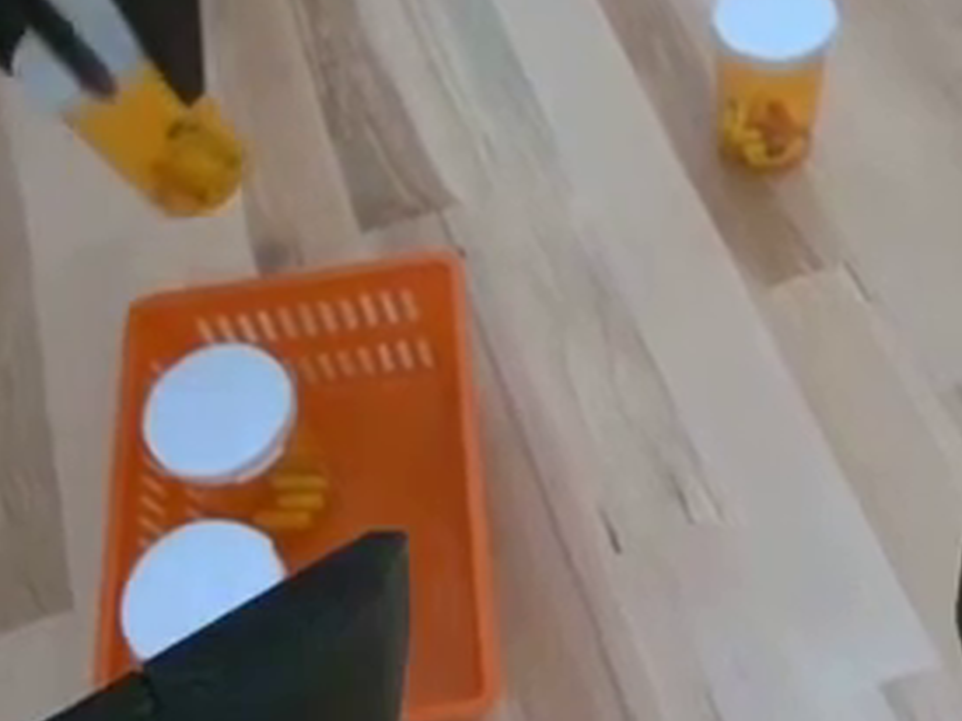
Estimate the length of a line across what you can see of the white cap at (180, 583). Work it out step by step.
Real span ≈ 4.3 cm
Endpoints: (121, 617), (264, 536)
Span in pixels = √((264 − 121)² + (617 − 536)²) = 164 px
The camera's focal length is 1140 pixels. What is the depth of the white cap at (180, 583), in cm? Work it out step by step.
Distance from the camera = focal length × real span ÷ span in pixels = 1140 × 4.3 ÷ 164 = 29.9 cm
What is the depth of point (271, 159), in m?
0.479
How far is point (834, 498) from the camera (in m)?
0.384
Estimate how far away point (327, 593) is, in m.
0.089
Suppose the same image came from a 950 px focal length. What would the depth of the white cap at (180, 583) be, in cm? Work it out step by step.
Distance from the camera = focal length × real span ÷ span in pixels = 950 × 4.3 ÷ 164 = 24.9 cm
